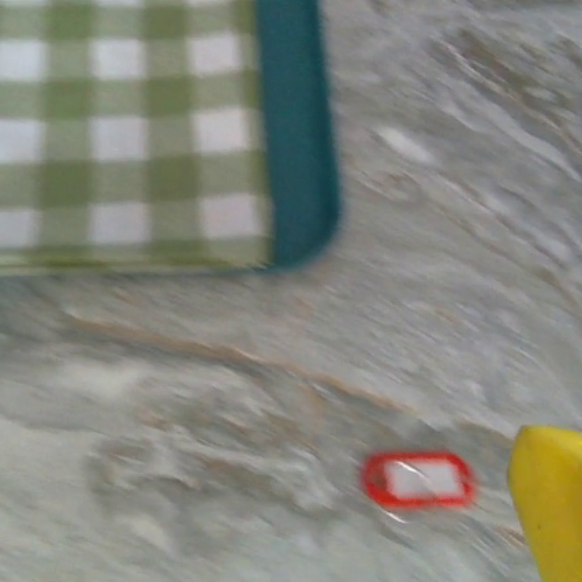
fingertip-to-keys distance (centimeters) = 17
